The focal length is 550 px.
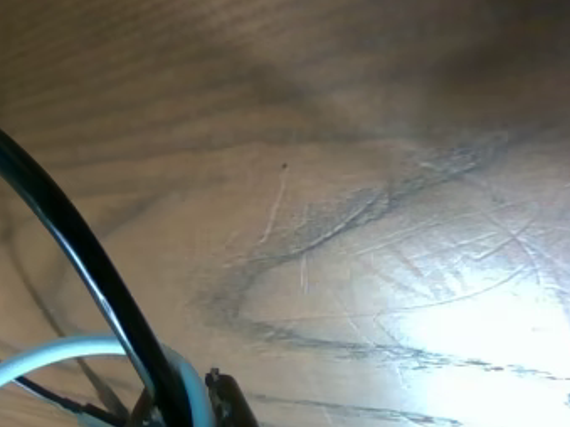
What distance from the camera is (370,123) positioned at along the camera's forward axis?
15.2 centimetres

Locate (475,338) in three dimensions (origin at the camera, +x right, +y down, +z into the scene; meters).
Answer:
(0.049, 0.033, 0.155)

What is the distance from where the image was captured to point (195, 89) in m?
0.172

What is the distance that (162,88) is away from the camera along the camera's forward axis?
0.581 feet

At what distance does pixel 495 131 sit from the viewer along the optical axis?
0.141m

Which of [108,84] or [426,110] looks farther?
[108,84]

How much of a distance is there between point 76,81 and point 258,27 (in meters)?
0.077

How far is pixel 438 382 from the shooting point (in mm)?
163

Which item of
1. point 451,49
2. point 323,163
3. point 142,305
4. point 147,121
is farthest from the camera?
point 142,305

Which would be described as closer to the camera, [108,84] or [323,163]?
[323,163]

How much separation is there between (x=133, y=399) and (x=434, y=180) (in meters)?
0.154

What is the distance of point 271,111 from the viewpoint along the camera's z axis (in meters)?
0.163

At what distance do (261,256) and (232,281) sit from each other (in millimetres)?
15

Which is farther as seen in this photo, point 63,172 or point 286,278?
point 63,172

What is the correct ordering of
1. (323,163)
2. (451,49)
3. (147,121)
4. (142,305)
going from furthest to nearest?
(142,305) → (147,121) → (323,163) → (451,49)

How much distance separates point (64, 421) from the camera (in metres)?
0.253

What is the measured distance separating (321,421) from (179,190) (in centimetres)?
9.1

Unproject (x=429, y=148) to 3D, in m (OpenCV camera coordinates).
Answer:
(0.035, -0.016, 0.148)

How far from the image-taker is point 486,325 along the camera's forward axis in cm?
15.3

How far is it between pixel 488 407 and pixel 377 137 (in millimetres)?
80

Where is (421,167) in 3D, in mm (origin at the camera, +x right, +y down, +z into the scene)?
(34, -12, 150)

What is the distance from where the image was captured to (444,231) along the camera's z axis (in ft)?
0.497

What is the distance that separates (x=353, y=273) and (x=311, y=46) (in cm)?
6.5
